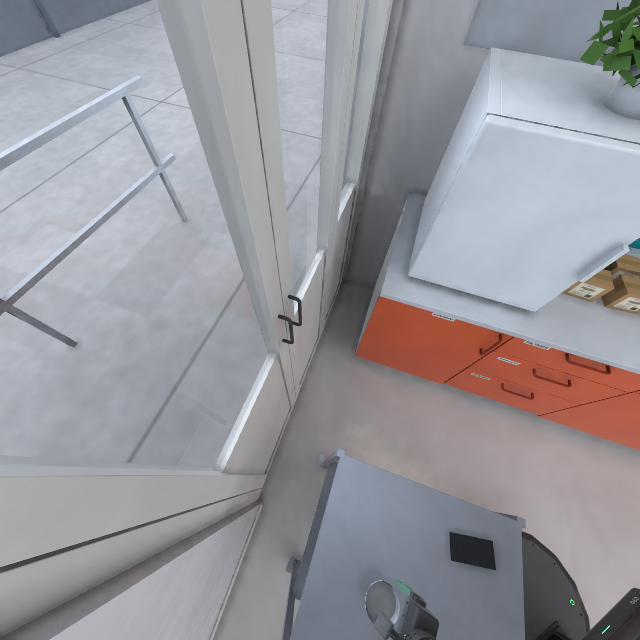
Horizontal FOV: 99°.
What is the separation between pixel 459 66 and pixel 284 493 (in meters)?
2.17

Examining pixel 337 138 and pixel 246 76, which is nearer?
pixel 246 76

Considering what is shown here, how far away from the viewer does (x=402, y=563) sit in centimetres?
73.5

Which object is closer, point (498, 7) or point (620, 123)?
point (620, 123)

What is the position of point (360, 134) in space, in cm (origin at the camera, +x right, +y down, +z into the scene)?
(18.8, -86.0, 124.2)

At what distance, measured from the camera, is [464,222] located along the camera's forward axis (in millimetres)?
896

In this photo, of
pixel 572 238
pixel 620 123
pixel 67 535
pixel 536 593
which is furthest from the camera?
pixel 536 593

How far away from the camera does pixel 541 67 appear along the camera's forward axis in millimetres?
858

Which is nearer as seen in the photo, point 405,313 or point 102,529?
point 102,529

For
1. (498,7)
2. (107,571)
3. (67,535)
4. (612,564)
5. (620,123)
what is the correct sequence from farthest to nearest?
(612,564) > (498,7) > (620,123) > (107,571) > (67,535)

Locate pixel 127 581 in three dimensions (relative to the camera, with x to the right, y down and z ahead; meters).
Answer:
(-0.276, 0.375, 0.384)

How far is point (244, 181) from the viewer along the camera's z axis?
0.39 metres

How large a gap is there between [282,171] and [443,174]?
867 millimetres

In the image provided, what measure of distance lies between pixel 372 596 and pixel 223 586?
85.6 cm

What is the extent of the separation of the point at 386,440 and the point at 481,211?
1.40 meters

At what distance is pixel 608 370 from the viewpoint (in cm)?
109.8

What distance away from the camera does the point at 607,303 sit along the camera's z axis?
115.9 cm

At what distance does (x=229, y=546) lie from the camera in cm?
97.6

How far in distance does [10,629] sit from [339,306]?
2.03 meters

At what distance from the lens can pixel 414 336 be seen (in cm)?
140.6

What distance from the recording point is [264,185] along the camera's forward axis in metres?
0.45

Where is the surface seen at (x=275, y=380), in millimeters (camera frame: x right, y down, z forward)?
(-174, 236, 1044)

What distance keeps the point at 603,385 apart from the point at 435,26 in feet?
5.41
